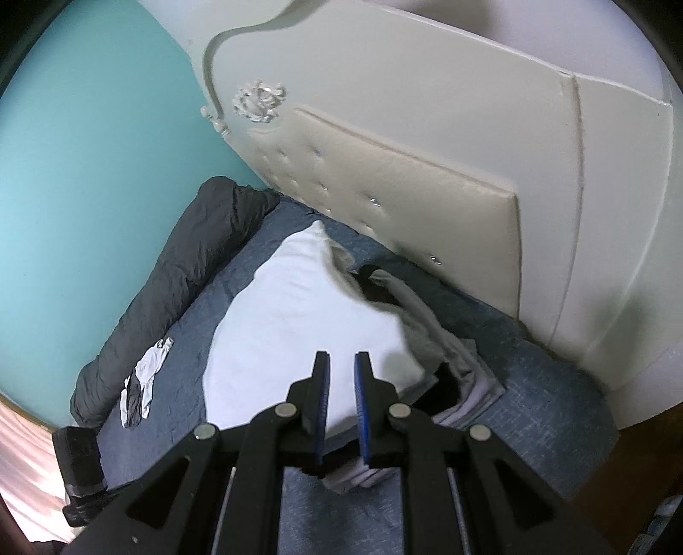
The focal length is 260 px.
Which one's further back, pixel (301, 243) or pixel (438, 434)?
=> pixel (301, 243)
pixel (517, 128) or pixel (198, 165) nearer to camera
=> pixel (517, 128)
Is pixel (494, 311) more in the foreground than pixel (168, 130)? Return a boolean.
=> true
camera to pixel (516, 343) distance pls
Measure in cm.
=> 28.5cm
